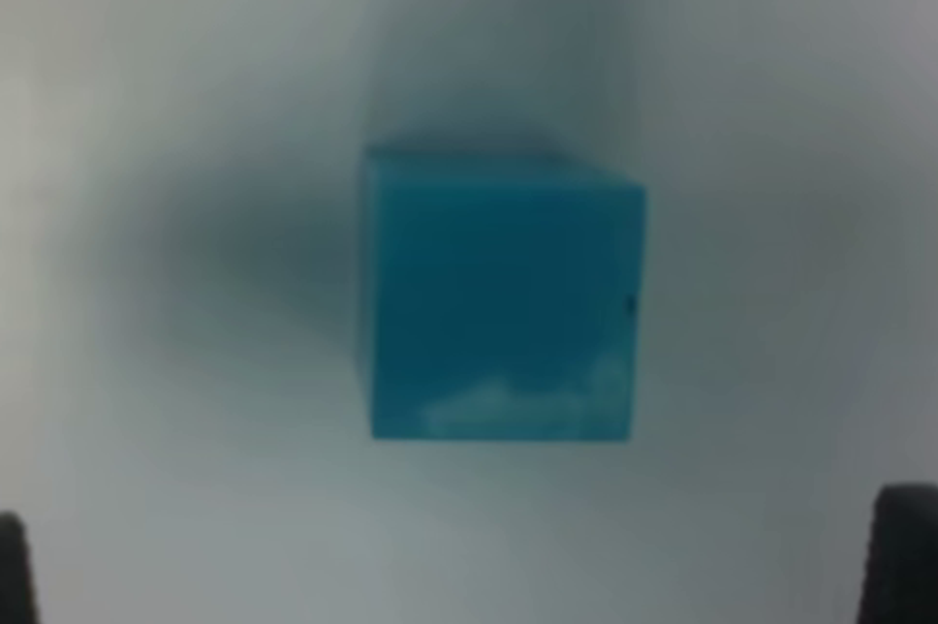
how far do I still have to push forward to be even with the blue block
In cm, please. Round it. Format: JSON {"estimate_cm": 6}
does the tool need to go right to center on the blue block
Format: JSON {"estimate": true}
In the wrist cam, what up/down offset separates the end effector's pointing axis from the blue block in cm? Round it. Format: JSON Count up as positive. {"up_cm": 1}
